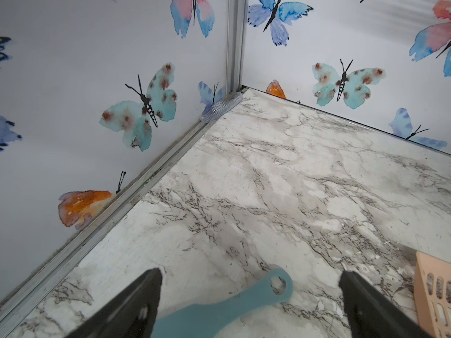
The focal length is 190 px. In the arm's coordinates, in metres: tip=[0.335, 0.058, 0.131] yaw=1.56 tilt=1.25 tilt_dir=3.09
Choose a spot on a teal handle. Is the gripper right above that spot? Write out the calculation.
Teal handle: pixel (212, 315)
Where the gripper would land: (233, 324)
Offset right in the image: about -0.021 m
Offset up in the image: about 0.005 m
Image right, in the arm's axes = (cos(yaw), sin(yaw)) = (cos(1.56), sin(1.56)) = (0.011, 1.000)
Image up, in the arm's axes = (-sin(yaw), cos(yaw)) = (-1.000, 0.011)
Move = offset right * image right + offset up * image up = -0.021 * (0.011, 1.000) + 0.005 * (-1.000, 0.011) = (-0.005, -0.021) m
New position = tip + move = (0.335, 0.058) + (-0.005, -0.021) = (0.330, 0.037) m
Length of the move = sqrt((-0.005)^2 + (-0.021)^2) = 0.022 m
Lined up (within 0.02 m)? 0.022 >= 0.02, so no
